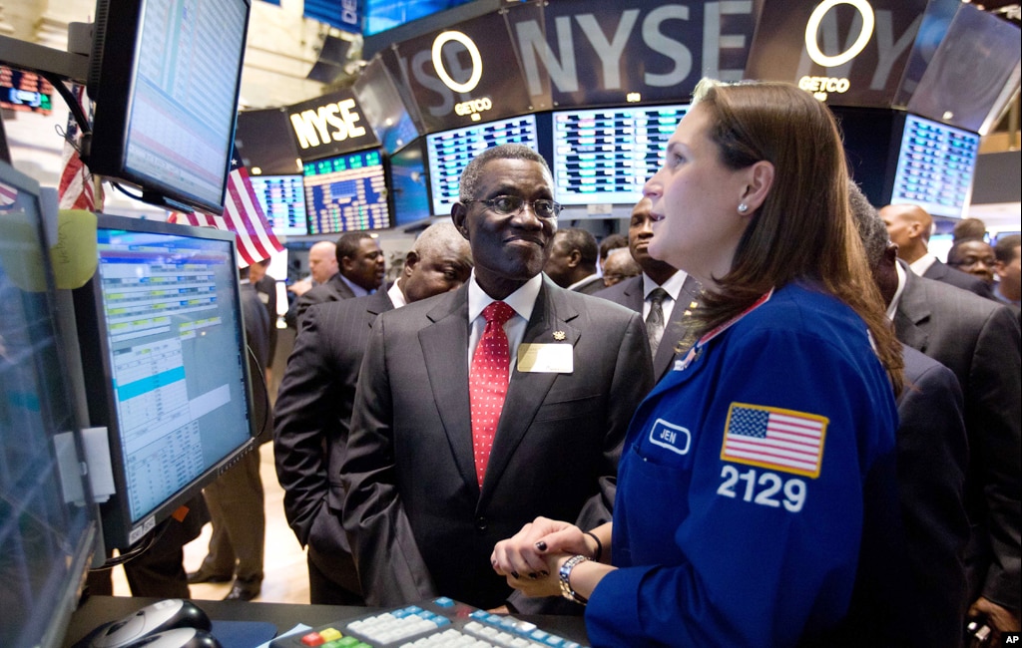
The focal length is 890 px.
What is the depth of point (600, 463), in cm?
147.7
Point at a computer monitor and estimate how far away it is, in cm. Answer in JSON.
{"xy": [164, 364], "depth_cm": 108.0}
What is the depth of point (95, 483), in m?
0.945
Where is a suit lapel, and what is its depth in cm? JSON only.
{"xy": [529, 382], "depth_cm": 146.5}
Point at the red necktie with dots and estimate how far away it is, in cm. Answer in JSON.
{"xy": [488, 383], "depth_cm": 150.4}
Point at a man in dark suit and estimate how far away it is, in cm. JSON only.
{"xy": [488, 401], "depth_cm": 148.9}
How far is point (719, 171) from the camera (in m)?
1.035
